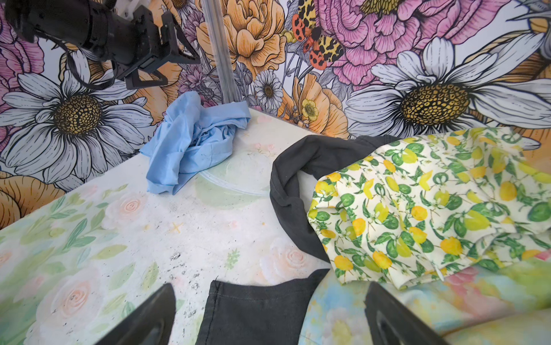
[request] What's the z-distance of point column 341, row 267 from the camera in mm?
[reply] 244
[request] What's the z-distance of point column 246, row 114 from the camera in mm?
[reply] 579
[request] What's the z-distance of point column 164, row 197 from the camera in mm?
[reply] 449
[request] What's the z-distance of point column 384, row 74 from the camera in mm?
[reply] 405
[request] What's the z-distance of point column 491, row 87 from the camera in mm?
[reply] 314
[request] What's the z-distance of point column 117, row 25 from the camera in mm?
[reply] 259
[request] What's the z-distance of point column 460, row 105 from the camera in mm?
[reply] 349
[request] How far does point column 117, row 25 sit from point column 491, row 87 in mm?
[reply] 570
